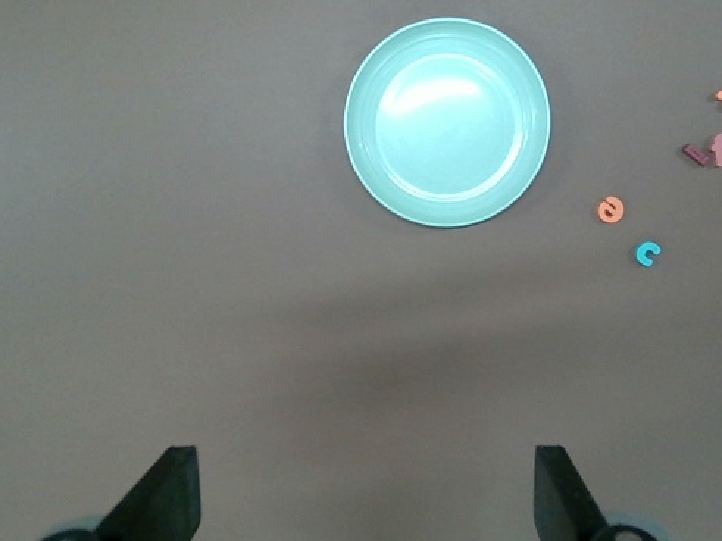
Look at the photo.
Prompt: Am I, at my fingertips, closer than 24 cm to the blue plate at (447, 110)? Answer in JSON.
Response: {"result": false}

